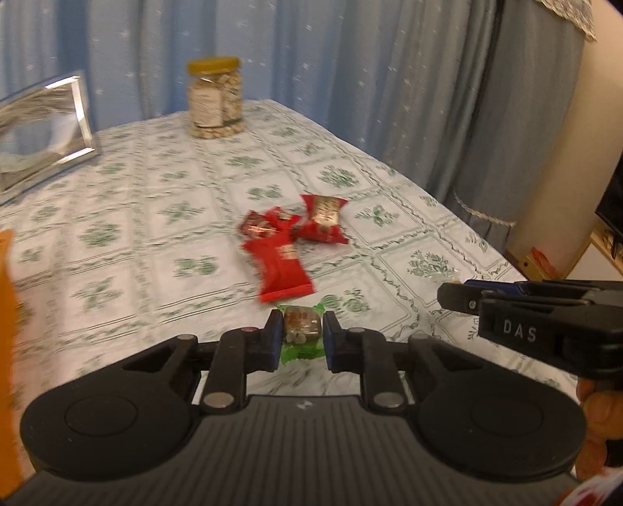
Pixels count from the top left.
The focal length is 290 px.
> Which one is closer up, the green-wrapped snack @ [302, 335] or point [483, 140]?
The green-wrapped snack @ [302, 335], by the look of it.
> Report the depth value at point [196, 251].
It's 26.0 cm away.
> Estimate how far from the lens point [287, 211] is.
That's 31.3 cm.
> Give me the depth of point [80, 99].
Approximately 33.4 cm.
